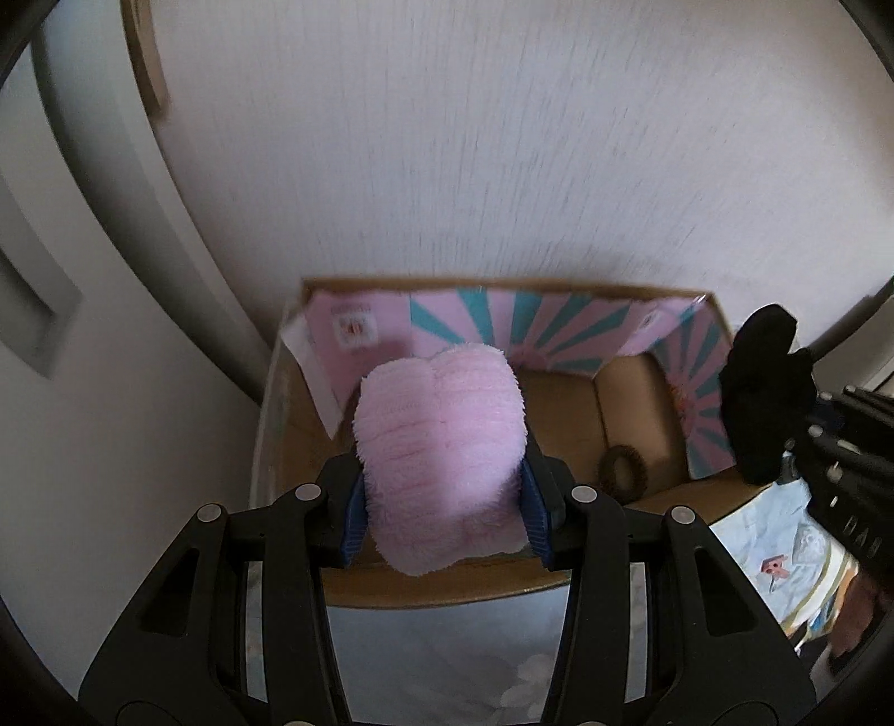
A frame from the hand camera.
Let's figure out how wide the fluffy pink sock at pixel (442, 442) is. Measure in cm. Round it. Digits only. 5
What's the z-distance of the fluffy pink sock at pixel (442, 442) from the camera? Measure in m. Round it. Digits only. 0.09
